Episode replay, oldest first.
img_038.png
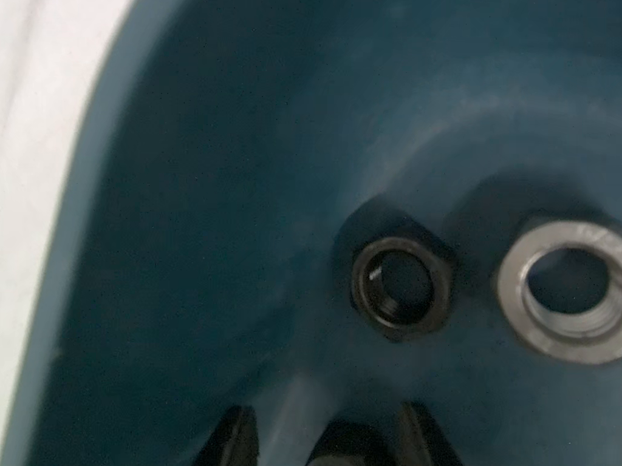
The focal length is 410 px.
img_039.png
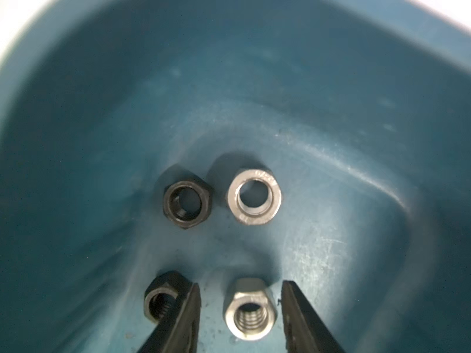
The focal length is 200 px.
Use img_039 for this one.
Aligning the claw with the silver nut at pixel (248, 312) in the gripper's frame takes 0.7 cm right and 1.5 cm down.
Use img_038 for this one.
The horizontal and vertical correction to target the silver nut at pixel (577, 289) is 4.9 cm right and 3.7 cm up.
